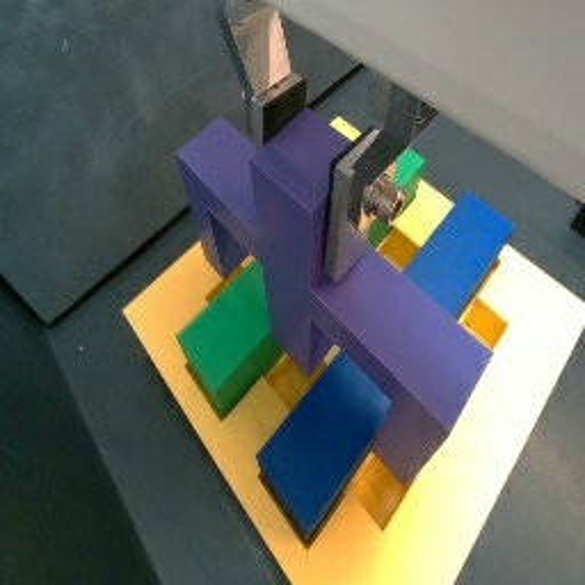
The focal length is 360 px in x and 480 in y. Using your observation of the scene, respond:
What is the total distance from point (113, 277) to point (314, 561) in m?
0.260

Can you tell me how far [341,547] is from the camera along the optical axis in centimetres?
18.5

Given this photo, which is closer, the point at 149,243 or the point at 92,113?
the point at 92,113

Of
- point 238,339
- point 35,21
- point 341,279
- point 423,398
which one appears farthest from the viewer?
point 35,21

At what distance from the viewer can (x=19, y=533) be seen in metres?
0.168

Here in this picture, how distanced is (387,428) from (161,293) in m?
0.175

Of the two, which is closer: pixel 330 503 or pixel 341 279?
pixel 341 279

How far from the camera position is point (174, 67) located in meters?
0.344

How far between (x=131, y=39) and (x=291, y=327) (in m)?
0.277

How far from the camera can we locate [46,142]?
298mm

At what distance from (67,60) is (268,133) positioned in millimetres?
268

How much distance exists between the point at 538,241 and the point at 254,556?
322mm

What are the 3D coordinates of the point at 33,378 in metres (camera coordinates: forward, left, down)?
(0.255, 0.182, 0.045)

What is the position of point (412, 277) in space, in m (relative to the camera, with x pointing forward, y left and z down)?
(0.223, -0.079, -0.008)

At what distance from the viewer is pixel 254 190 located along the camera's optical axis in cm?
13.6

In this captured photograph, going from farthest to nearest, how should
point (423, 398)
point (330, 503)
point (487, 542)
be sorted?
point (487, 542) > point (330, 503) > point (423, 398)

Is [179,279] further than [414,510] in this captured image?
Yes

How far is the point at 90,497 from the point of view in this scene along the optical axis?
0.227 meters

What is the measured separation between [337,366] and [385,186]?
107 millimetres

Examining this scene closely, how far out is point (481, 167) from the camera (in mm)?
376

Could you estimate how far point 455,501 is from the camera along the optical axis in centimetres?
19.2

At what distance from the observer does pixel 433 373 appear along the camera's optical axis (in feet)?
0.419

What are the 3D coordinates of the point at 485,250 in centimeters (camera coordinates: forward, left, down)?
(22.9, -12.9, -2.2)
